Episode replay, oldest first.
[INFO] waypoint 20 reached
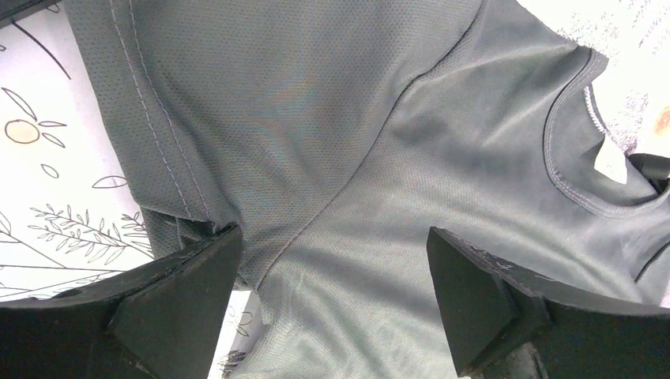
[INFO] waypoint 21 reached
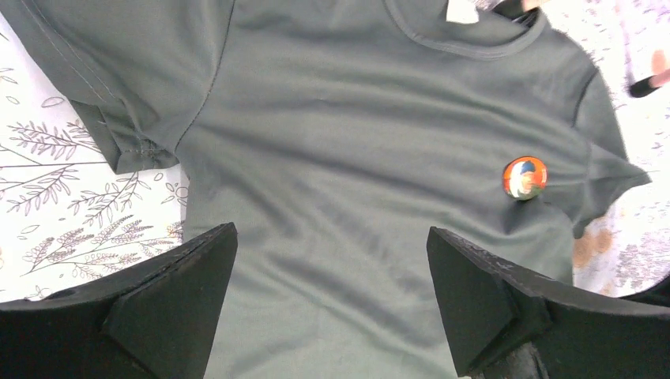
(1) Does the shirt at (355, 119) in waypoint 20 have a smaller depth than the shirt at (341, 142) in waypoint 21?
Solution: yes
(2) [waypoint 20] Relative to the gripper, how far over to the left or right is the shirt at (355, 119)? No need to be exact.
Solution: right: 0.01 meters
